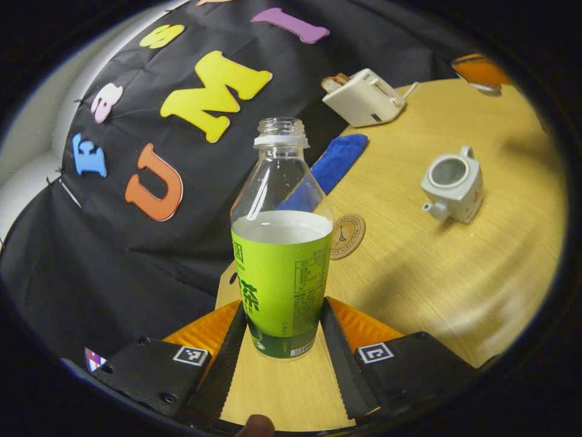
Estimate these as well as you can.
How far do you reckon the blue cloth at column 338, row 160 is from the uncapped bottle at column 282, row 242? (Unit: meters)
0.462
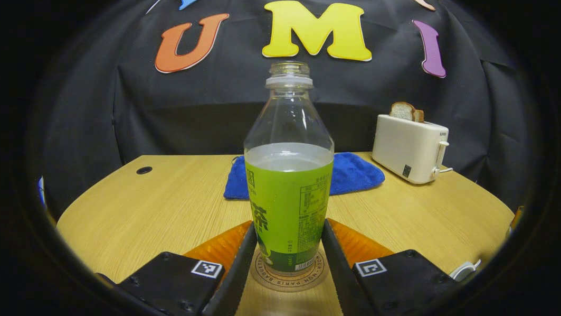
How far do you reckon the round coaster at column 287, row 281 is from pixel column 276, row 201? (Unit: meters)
0.114
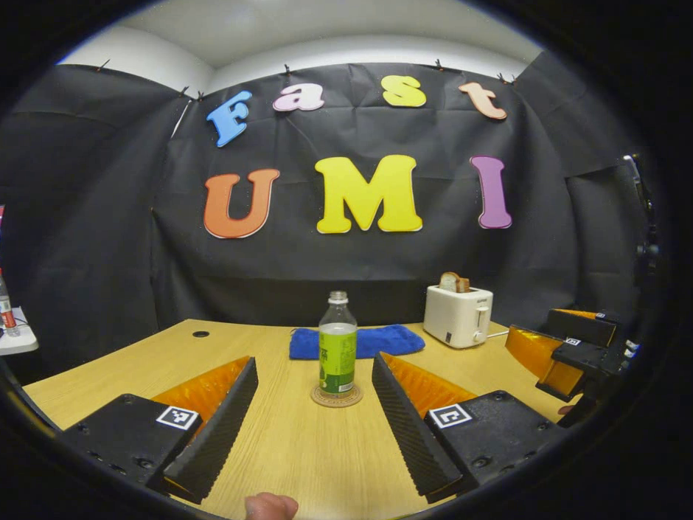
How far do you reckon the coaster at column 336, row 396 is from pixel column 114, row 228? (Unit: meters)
0.912
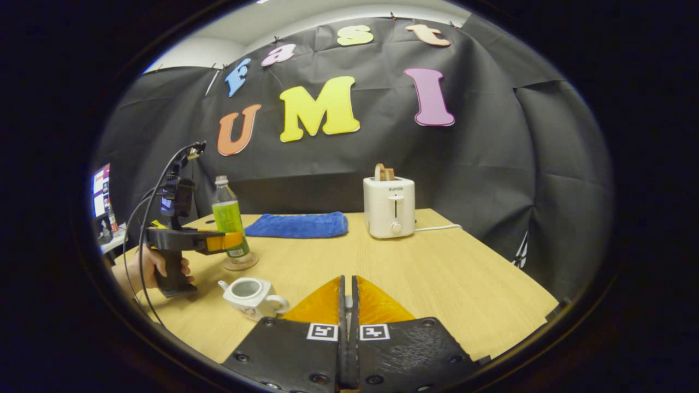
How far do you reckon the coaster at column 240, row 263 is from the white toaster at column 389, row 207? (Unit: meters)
0.384
